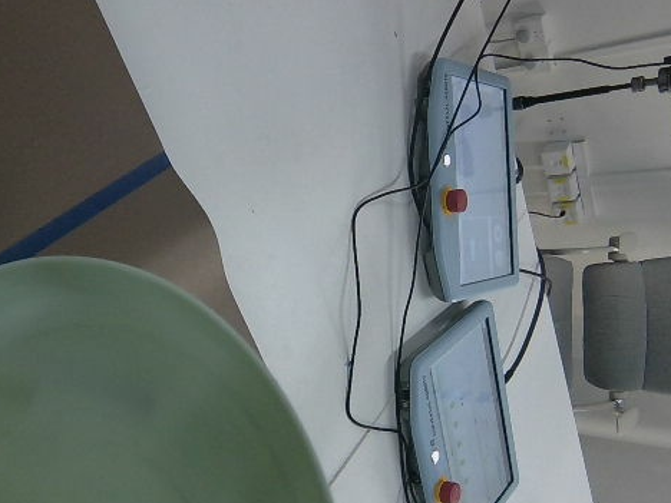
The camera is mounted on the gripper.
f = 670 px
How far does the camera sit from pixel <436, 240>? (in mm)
Looks like 817 millimetres.
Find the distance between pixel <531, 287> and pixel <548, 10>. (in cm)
About 130.5 centimetres, straight-line.
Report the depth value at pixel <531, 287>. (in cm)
It's about 110.8 centimetres away.
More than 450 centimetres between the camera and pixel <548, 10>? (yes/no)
no
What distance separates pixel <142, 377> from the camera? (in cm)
It's about 20.3 centimetres away.
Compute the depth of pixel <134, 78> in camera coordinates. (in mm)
Pixel <134, 78> sits about 506 millimetres away.
